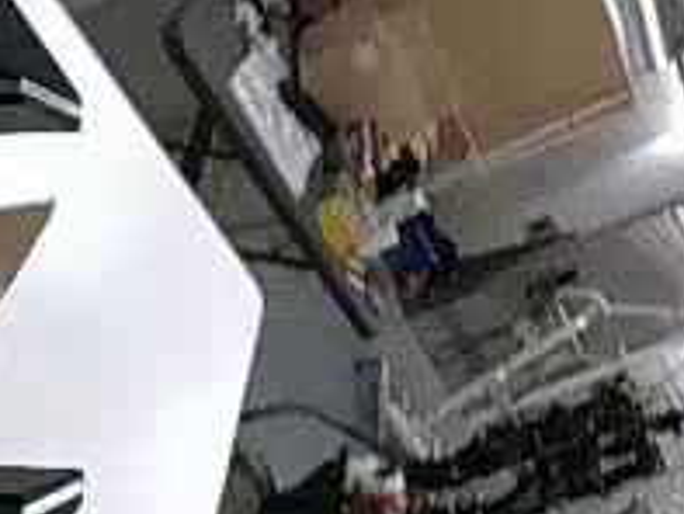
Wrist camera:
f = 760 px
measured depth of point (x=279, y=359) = 3.03 meters
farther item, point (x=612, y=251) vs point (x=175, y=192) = point (x=612, y=251)
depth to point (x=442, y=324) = 5.13 meters
